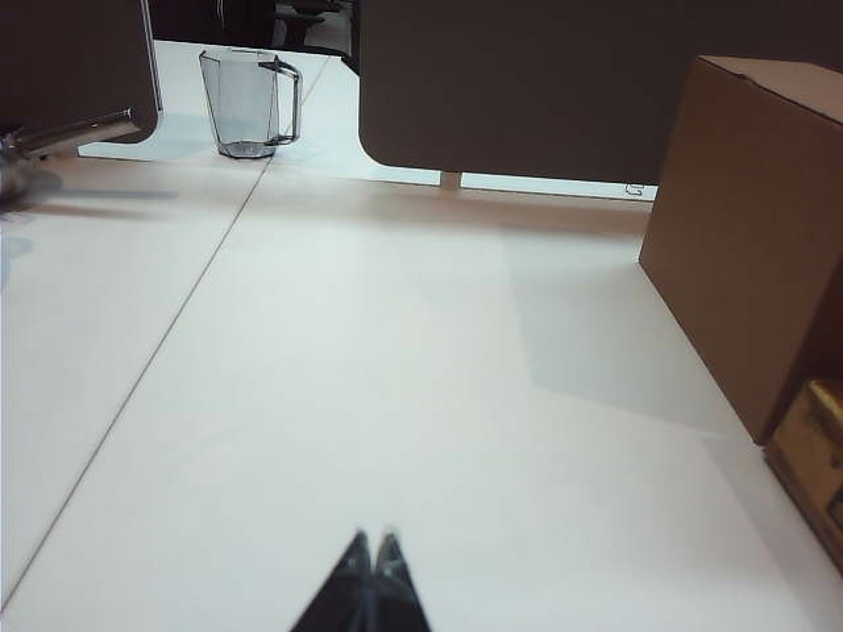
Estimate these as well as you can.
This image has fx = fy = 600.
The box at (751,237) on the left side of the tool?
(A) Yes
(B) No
(B) No
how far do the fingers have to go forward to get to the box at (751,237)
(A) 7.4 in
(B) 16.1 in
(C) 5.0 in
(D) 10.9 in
(D) 10.9 in
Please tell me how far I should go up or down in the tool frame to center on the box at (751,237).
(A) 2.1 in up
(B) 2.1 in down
(B) 2.1 in down
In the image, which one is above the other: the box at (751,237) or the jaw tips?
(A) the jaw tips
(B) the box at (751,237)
(B) the box at (751,237)
